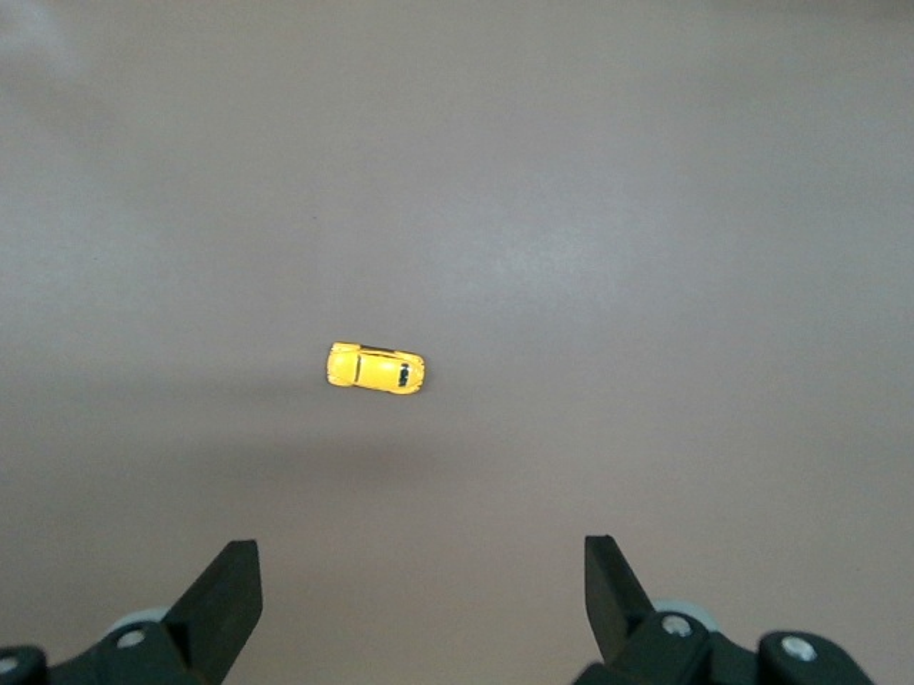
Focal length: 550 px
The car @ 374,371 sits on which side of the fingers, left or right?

Left

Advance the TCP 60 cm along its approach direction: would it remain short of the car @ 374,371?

No

